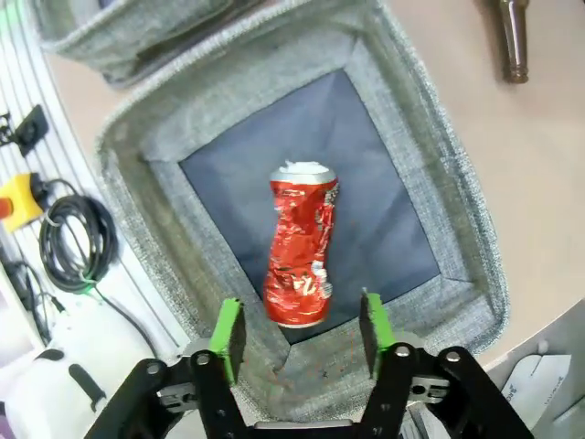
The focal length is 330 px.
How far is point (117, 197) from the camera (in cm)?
20.7
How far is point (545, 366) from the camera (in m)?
1.216
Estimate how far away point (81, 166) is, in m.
0.424
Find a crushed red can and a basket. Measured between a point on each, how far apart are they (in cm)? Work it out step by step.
Crushed red can: at (300, 261), depth ≈ 23.5 cm
Basket: at (438, 193), depth ≈ 25.6 cm
Gap in the image plane ≈ 12.7 cm
Depth gap = 25.6 − 23.5 = 2.1 cm
Distance = √(gap in the image plane² + depth gap²) = √(12.7² + 2.1²) = 12.9 cm
